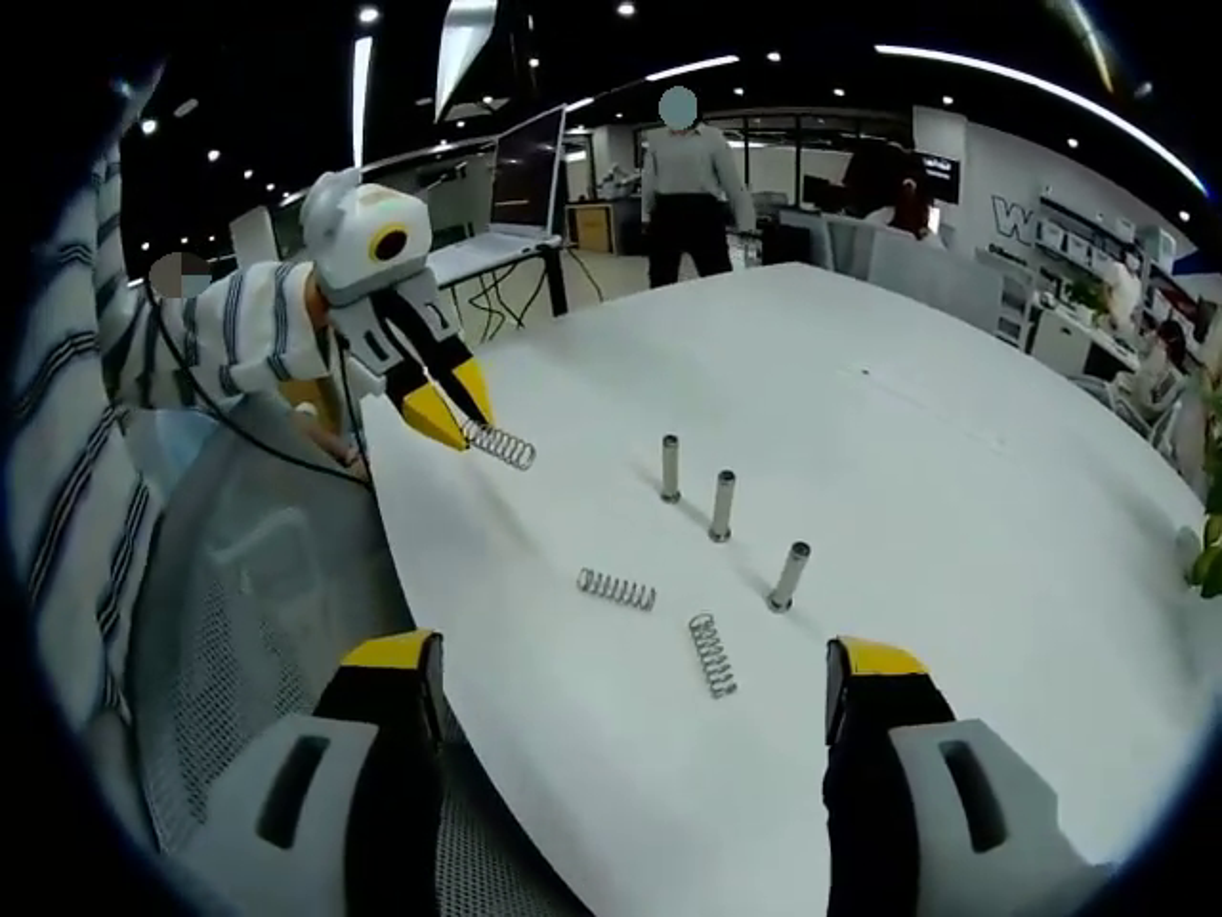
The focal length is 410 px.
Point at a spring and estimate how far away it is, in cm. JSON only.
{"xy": [608, 587], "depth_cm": 26.8}
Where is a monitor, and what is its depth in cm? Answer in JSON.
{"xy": [531, 148], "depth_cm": 54.2}
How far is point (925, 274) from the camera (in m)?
0.869
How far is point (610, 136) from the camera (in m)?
4.726
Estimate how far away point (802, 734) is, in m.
0.175
